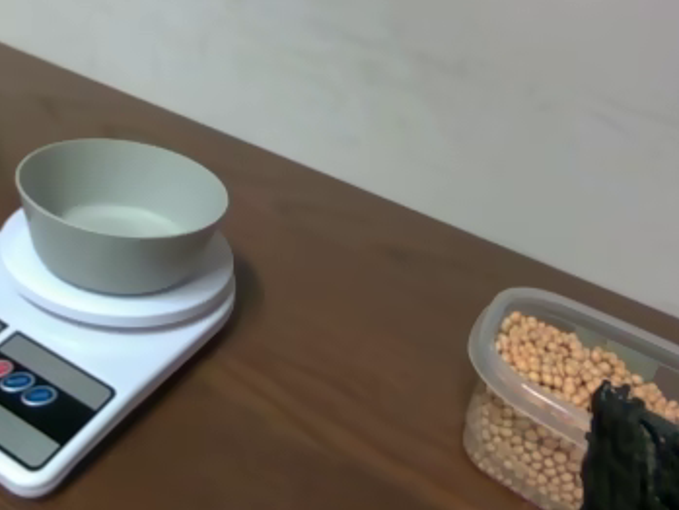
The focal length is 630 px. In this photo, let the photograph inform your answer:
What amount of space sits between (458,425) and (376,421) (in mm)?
52

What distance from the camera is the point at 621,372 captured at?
0.380 metres

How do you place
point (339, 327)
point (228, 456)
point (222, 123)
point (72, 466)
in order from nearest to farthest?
point (72, 466)
point (228, 456)
point (339, 327)
point (222, 123)

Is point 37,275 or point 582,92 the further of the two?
point 582,92

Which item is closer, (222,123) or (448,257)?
(448,257)

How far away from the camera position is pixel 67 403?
0.942 feet

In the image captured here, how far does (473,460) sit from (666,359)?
132 millimetres

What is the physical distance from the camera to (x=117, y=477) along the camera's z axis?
11.20 inches

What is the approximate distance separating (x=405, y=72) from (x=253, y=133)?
178 millimetres

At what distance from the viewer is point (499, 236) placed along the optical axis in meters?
0.644

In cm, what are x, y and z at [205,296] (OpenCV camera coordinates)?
(-7.8, 2.4, 35.8)

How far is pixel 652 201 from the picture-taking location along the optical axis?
0.588m

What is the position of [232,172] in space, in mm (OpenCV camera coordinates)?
(-104, -80, 603)

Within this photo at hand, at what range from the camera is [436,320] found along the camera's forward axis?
47.5 cm

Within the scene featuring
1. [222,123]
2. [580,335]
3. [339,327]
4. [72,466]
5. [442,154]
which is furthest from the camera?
[222,123]

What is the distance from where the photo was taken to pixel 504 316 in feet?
1.219

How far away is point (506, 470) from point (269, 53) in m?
0.464

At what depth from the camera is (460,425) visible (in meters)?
0.384

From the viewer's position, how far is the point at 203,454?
31.0 centimetres

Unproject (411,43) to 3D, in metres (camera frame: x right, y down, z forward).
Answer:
(0.065, -0.197, 0.598)

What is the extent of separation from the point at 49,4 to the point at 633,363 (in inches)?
27.62

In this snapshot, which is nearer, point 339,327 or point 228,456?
point 228,456

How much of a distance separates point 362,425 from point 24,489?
0.180 meters
